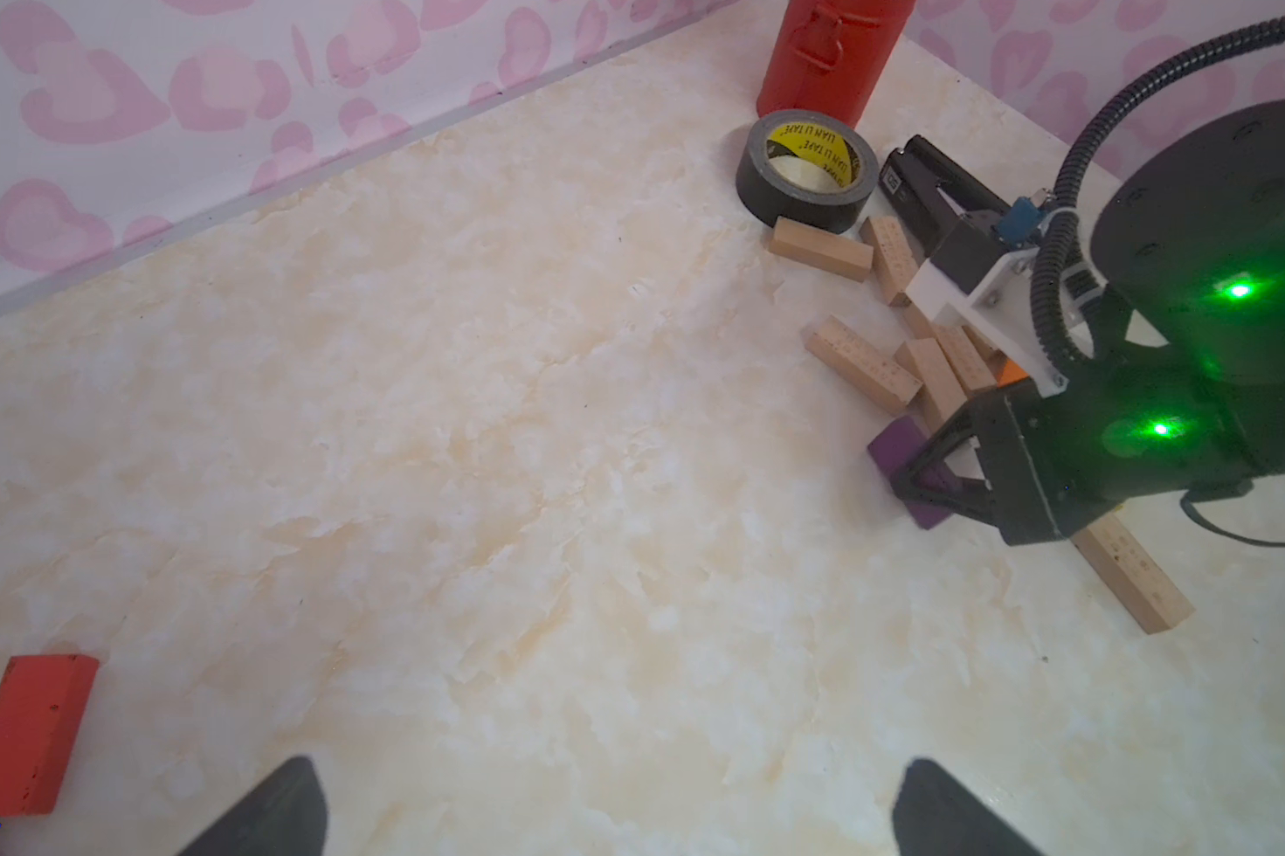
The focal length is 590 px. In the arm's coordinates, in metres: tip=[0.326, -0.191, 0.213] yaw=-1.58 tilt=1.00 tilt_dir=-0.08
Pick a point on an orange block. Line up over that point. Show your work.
Orange block: pixel (11, 783)
Where the gripper would land: (562, 808)
Gap right in the picture ≈ -0.230 m
Gap up in the picture ≈ 0.008 m
Picture right, in the arm's axes = (cos(yaw), sin(yaw)) = (cos(-1.58), sin(-1.58)) = (-0.009, -1.000)
Picture up, in the arm's axes = (-sin(yaw), cos(yaw)) = (1.000, -0.009)
Move = gap right × picture right + gap up × picture up = -0.230 × (-0.009, -1.000) + 0.008 × (1.000, -0.009) = (0.010, 0.230) m
Target = tip + move = (0.326, -0.191) + (0.010, 0.230) = (0.336, 0.039) m
Distance to move = √(0.010² + 0.230²) = 0.230 m
Already lined up (within 0.02 m)? 0.230 ≥ 0.02, so no
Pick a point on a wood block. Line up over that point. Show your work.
Wood block: pixel (839, 347)
Where the gripper would land: (562, 808)
Gap right in the picture ≈ 0.176 m
Gap up in the picture ≈ 0.253 m
Picture right, in the arm's axes = (cos(yaw), sin(yaw)) = (cos(-1.58), sin(-1.58)) = (-0.009, -1.000)
Picture up, in the arm's axes = (-sin(yaw), cos(yaw)) = (1.000, -0.009)
Move = gap right × picture right + gap up × picture up = 0.176 × (-0.009, -1.000) + 0.253 × (1.000, -0.009) = (0.251, -0.178) m
Target = tip + move = (0.326, -0.191) + (0.251, -0.178) = (0.577, -0.369) m
Distance to move = √(0.251² + (-0.178)²) = 0.308 m
Already lined up (within 0.02 m)? 0.308 ≥ 0.02, so no
